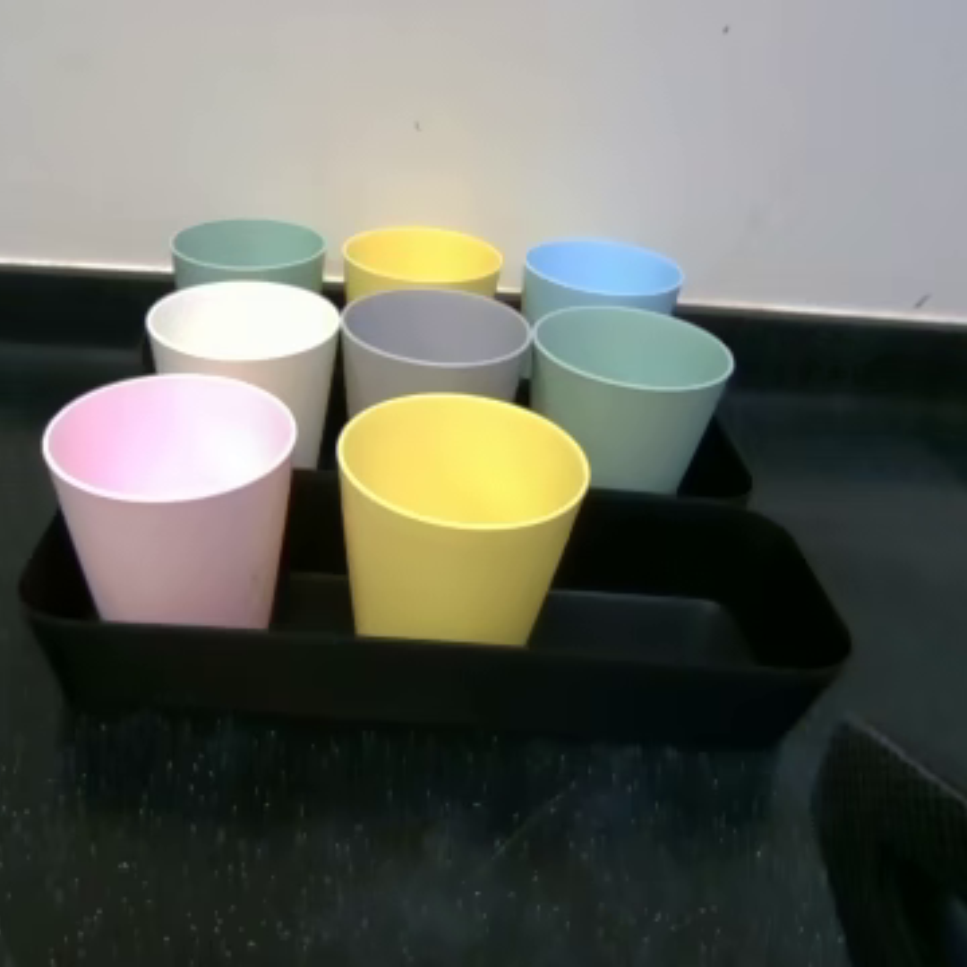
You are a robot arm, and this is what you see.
If I crop a thin strip at a time from the left side, which of the pink cup at <165, 444> or the yellow cup at <463, 468> stays in the picture longer?
(a) the pink cup
(b) the yellow cup
b
Shove the yellow cup at <463, 468> away from the pale green cup at <619, 339>: does it go left or right in this picture?
(a) left
(b) right
a
If the pink cup at <165, 444> were pushed sideways toward the image's middle, would it go right or left?
(a) right
(b) left
a
